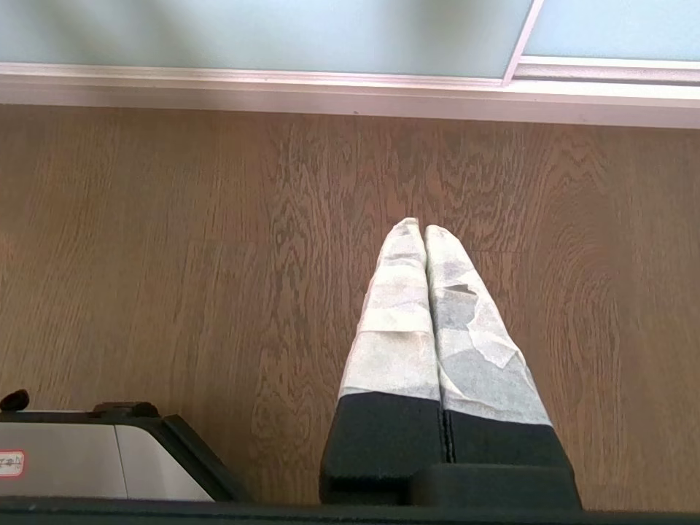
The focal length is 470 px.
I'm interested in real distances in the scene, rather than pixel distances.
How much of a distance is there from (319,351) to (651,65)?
0.61m

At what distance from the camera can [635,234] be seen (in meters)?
0.70

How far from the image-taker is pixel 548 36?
581mm

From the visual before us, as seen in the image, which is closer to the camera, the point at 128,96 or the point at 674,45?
the point at 674,45

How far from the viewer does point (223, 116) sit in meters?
0.79

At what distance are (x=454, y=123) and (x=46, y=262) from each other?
2.212 feet

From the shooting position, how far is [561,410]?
0.66 metres

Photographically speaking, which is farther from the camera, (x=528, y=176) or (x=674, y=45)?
(x=528, y=176)

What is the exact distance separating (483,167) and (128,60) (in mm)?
559

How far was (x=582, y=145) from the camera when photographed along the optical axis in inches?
29.10

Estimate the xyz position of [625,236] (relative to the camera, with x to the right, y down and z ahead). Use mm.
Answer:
(428, -40, 705)

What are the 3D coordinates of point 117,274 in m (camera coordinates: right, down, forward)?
(-0.352, 0.019, 0.734)

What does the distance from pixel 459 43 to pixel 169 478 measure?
59.6 cm

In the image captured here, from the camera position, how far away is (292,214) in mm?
741

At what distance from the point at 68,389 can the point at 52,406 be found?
0.097 feet

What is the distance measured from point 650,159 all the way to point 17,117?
104.1 centimetres

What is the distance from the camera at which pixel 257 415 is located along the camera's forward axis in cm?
67.3

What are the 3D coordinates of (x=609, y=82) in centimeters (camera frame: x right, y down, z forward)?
(37.6, -26.0, 65.9)

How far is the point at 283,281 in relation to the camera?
0.72 metres

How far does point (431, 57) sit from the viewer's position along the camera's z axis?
64.2 centimetres

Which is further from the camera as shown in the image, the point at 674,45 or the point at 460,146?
the point at 460,146
